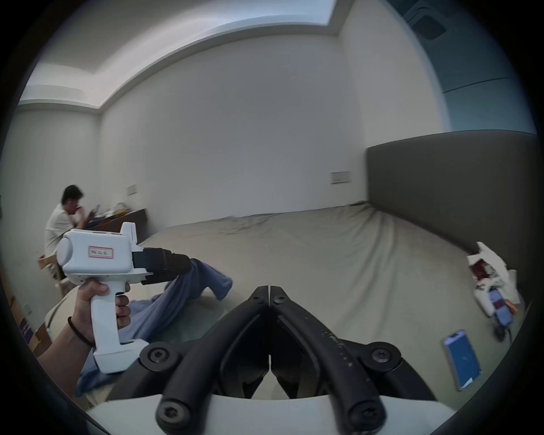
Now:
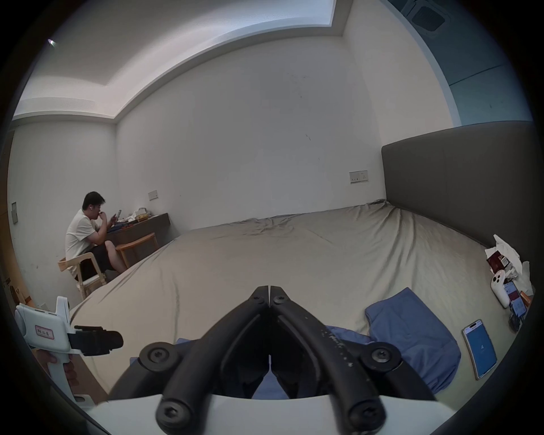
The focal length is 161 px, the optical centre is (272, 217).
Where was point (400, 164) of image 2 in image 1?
[383, 166]
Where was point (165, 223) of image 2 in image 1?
[142, 219]
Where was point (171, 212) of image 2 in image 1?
[149, 208]
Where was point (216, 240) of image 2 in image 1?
[192, 238]
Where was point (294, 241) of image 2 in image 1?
[270, 241]
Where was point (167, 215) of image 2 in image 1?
[144, 211]
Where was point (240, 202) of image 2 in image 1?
[219, 199]
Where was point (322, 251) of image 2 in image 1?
[299, 253]
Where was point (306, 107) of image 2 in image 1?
[291, 105]
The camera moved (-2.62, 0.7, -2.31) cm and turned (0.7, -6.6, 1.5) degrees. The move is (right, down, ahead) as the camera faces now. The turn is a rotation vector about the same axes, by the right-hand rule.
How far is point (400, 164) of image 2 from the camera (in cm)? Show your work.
Match in image 1: (383, 166)
Lens distortion: too large to triangulate
Depth ≈ 88.1 cm
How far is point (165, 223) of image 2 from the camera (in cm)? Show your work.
Match in image 1: (142, 219)
Lens distortion: too large to triangulate
Depth ≈ 156.6 cm
